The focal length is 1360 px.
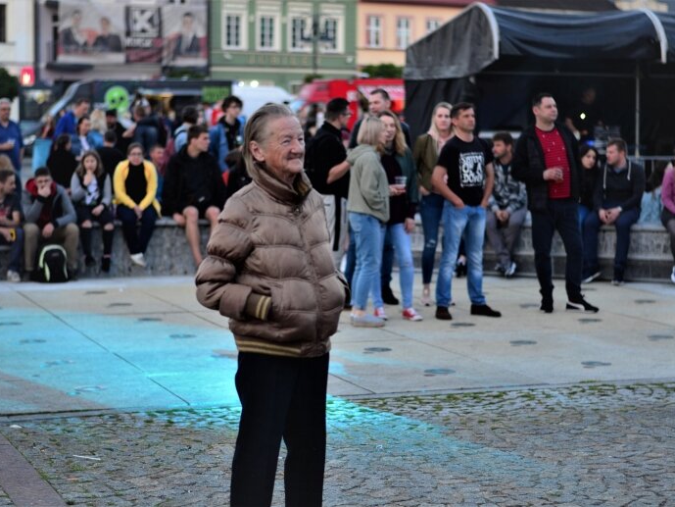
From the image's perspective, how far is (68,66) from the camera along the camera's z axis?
6851 centimetres

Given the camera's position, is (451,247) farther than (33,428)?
Yes

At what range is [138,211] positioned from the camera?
15574mm

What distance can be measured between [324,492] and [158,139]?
14992 mm

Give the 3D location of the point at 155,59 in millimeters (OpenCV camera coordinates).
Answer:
(-9412, -10019, 70548)

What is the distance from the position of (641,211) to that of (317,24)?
5383cm

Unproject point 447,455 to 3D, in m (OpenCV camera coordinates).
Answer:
(0.55, 1.01, 6.81)

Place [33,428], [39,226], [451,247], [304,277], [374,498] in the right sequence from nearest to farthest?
1. [304,277]
2. [374,498]
3. [33,428]
4. [451,247]
5. [39,226]

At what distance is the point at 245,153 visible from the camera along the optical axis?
4.88m

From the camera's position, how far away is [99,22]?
226ft

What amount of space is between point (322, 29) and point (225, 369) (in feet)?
215

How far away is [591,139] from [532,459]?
46.6 feet

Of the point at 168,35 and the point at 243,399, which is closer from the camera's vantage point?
the point at 243,399

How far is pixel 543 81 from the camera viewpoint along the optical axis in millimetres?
20750

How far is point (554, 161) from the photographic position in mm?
12170

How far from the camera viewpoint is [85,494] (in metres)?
6.04

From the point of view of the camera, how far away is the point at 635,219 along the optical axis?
48.5 feet

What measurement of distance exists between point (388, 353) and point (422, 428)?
2663mm

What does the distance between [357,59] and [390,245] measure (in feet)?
209

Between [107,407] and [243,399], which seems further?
[107,407]

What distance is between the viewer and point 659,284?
14.5 m

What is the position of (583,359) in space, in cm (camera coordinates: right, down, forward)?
(178, 77, 987)

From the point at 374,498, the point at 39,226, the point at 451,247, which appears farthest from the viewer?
the point at 39,226
